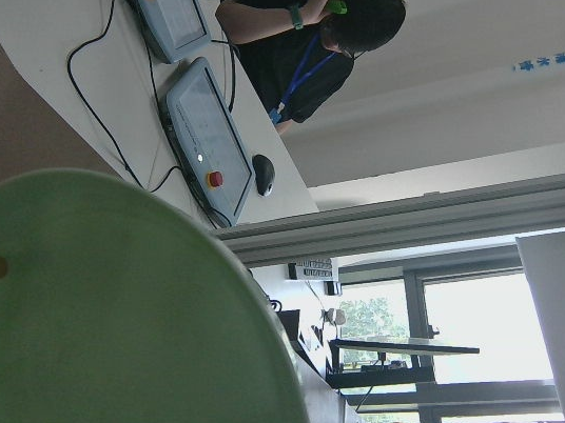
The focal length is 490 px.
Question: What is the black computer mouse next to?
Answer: It is next to a grey control panel with a red button on the white table.

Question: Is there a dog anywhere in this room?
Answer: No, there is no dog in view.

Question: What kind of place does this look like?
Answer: An indoor lab or workroom

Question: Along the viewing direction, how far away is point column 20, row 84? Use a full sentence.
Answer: The z-distance from the camera to point column 20, row 84 is 420 mm.

